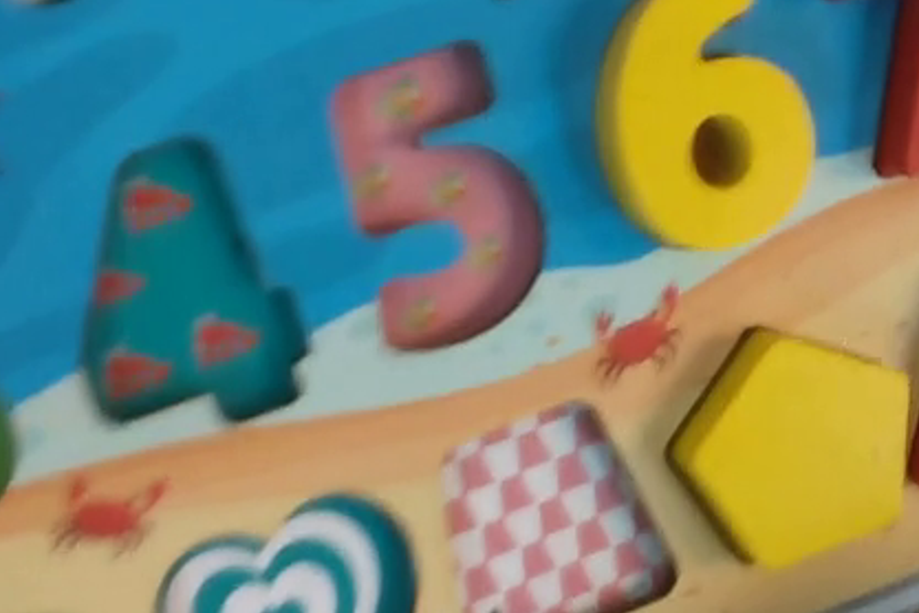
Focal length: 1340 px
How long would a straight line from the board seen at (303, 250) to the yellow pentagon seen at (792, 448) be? 7.7 cm
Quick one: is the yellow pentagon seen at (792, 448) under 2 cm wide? no
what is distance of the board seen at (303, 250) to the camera 18.6 cm
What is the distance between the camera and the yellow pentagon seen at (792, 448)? 19.8 cm
